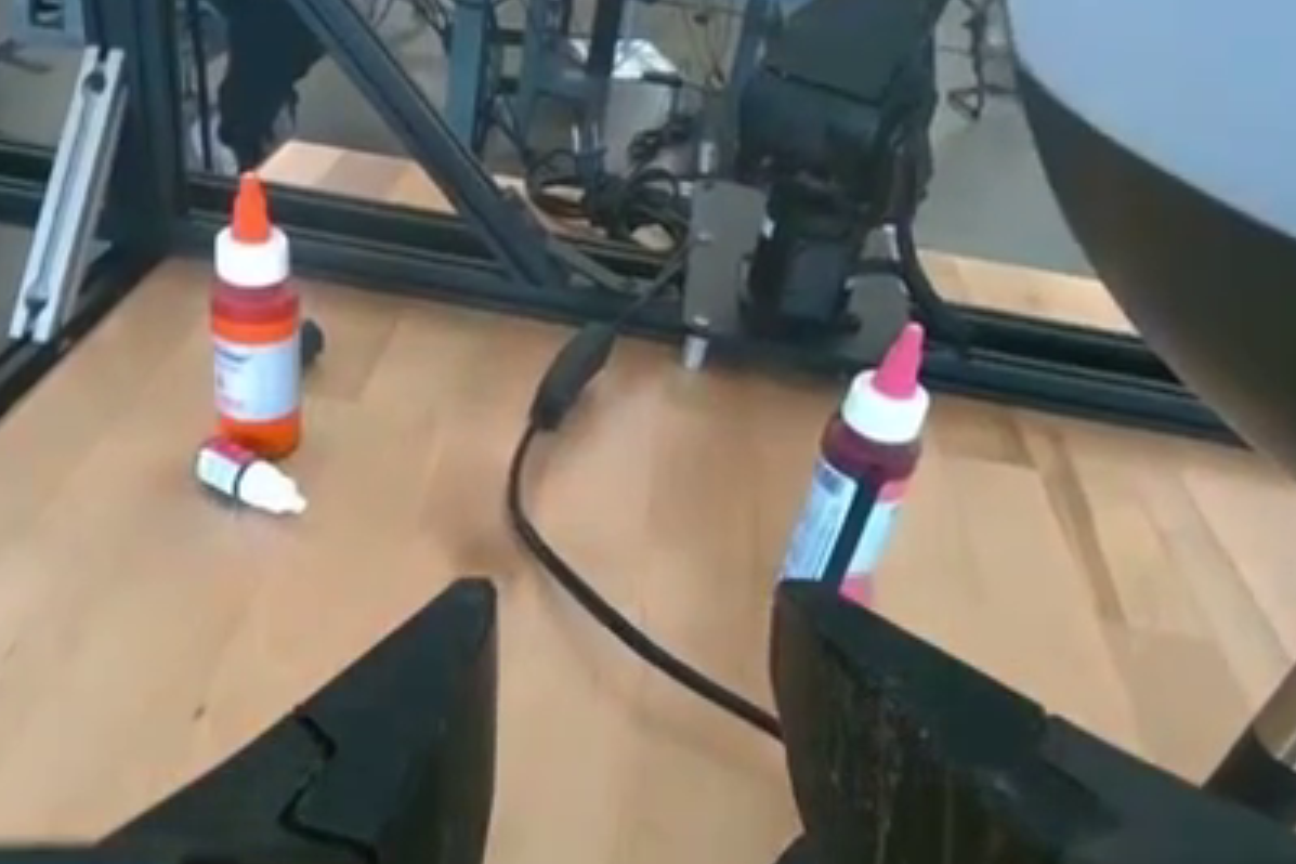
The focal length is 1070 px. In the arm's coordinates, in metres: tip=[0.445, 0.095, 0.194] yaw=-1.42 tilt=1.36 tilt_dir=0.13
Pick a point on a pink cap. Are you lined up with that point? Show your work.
Pink cap: pixel (894, 381)
Spot straight below the gripper: below the picture
Offset right in the picture ≈ 0.116 m
Offset up in the picture ≈ 0.236 m
Picture right, in the arm's axes = (cos(yaw), sin(yaw)) = (cos(-1.42), sin(-1.42)) = (0.150, -0.989)
Picture up, in the arm's axes = (-sin(yaw), cos(yaw)) = (0.989, 0.150)
Move = offset right * picture right + offset up * picture up = 0.116 * (0.150, -0.989) + 0.236 * (0.989, 0.150) = (0.251, -0.079) m
Goal = tip + move = (0.445, 0.095) + (0.251, -0.079) = (0.696, 0.016) m
Length of the move = sqrt(0.251^2 + (-0.079)^2) = 0.263 m
Lined up (within 0.02 m)? 0.263 >= 0.02, so no
